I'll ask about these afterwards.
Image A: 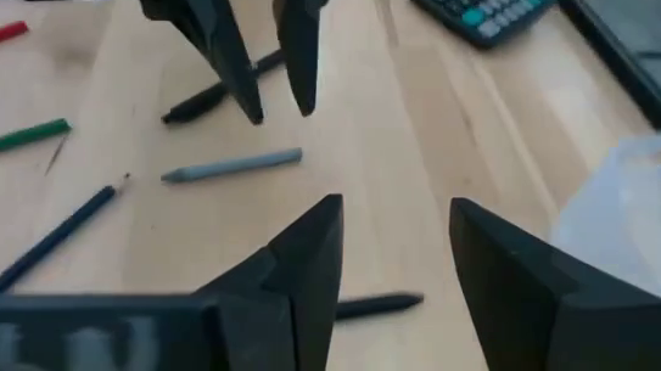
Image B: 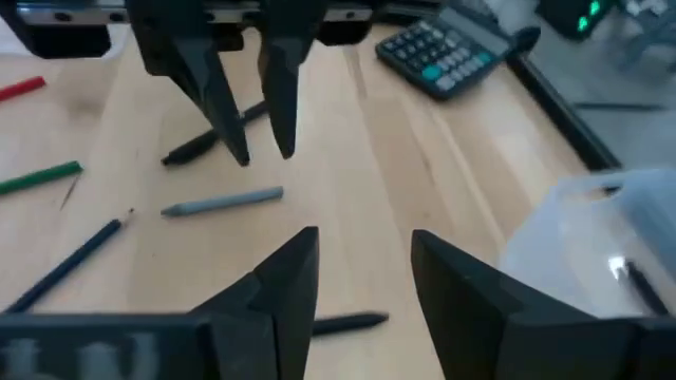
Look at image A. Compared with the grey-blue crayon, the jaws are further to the right in the image.
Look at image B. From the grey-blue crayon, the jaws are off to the right as seen in the photo.
